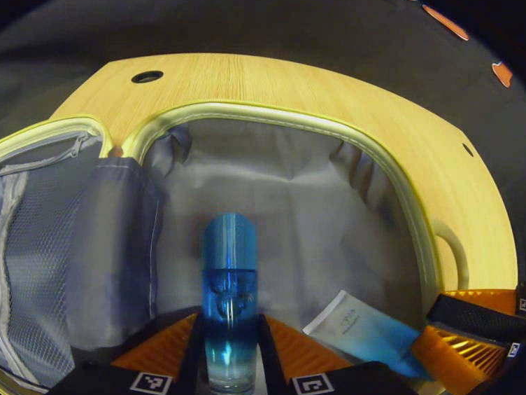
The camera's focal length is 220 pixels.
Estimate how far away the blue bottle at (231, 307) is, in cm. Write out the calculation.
Real size ≈ 3.3 cm
Endpoints: (202, 307), (256, 307)
Size in pixels = 256 − 202 = 54 px
Depth = focal length × real size ÷ size in pixels = 220 × 3.3 ÷ 54 = 13.4 cm
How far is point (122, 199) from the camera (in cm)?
11.8
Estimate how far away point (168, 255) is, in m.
0.166
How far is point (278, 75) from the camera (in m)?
0.325
